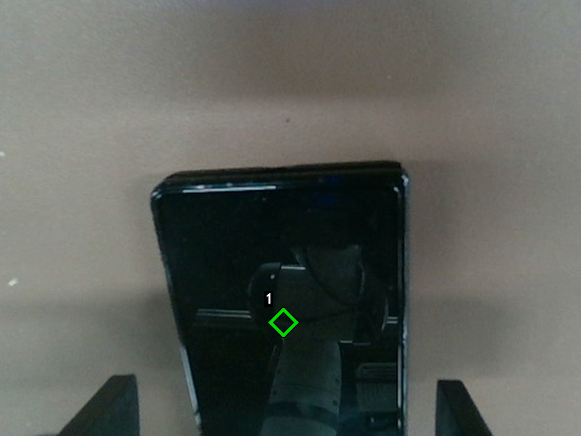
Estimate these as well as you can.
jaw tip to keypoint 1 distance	1.1 in
